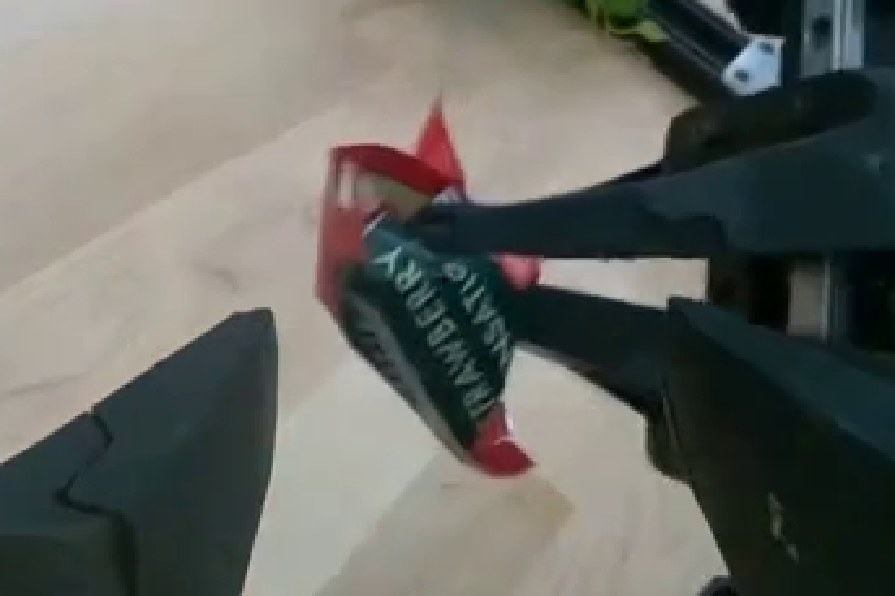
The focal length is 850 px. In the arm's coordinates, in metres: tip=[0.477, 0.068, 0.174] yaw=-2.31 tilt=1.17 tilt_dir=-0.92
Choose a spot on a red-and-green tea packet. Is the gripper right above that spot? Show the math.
Red-and-green tea packet: pixel (427, 305)
Spot straight below the gripper: (404, 398)
Error right in the image ~ 0.001 m
Error up in the image ~ 0.011 m
Image right, in the arm's axes = (cos(yaw), sin(yaw)) = (cos(-2.31), sin(-2.31)) = (-0.674, -0.739)
Image up, in the arm's axes = (-sin(yaw), cos(yaw)) = (0.739, -0.674)
Move = error right * image right + error up * image up = 0.001 * (-0.674, -0.739) + 0.011 * (0.739, -0.674) = (0.007, -0.008) m
Goal = tip + move = (0.477, 0.068) + (0.007, -0.008) = (0.484, 0.060) m
Length of the move = sqrt(0.007**2 + (-0.008)**2) = 0.011 m
Lined up (within 0.02 m)? 0.011 < 0.02, so yes
